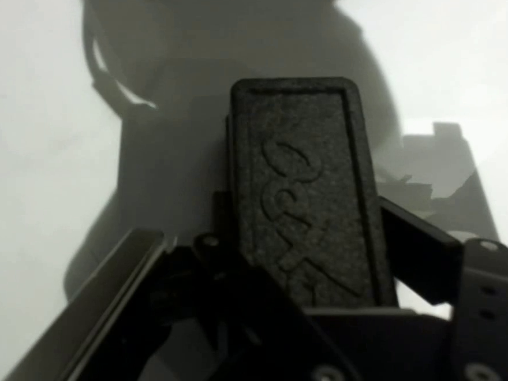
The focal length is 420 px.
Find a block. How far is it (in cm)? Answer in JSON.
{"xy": [304, 195], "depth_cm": 14.0}
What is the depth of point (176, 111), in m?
0.21
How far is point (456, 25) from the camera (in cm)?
21.1
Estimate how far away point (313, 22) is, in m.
0.22
